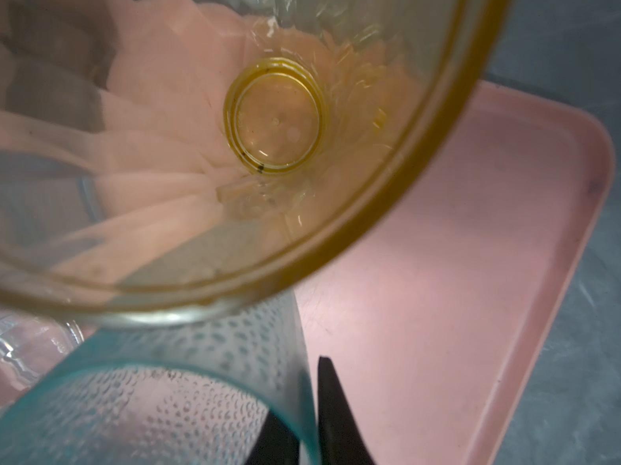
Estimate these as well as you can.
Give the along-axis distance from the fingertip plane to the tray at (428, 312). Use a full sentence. To be level with the tray, the gripper must still advance 2.9 inches.
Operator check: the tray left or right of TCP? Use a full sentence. Compared with the jaws, the tray is off to the right.
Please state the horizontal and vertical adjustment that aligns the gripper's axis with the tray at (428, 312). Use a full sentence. In gripper coordinates, pointing the fingers straight at the tray at (428, 312) calls for a shift of 3.3 inches to the right and 1.9 inches down.
